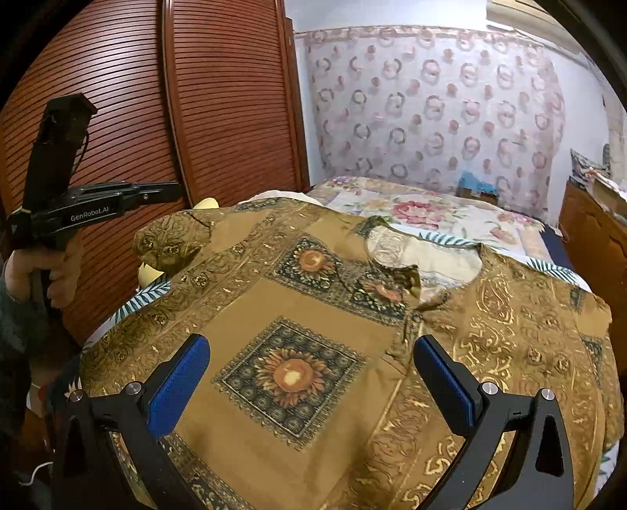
Find the distance between the louvred wardrobe doors @ x=157, y=98 and the camera.
Answer: Estimated at 0.571 m.
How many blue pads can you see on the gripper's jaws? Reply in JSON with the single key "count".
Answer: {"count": 2}
From the camera, how far is the spot at x=236, y=187?
Answer: About 0.980 m from the camera.
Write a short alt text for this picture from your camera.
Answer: A gold and brown patterned garment is spread out on a bed in front of a robot gripper in a bedroom.
0.3 m: is the brown patterned shirt @ x=314, y=353 farther than that from the camera?
Answer: no
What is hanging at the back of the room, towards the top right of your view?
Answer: It is a pale curtain with a pattern of rings and small squares.
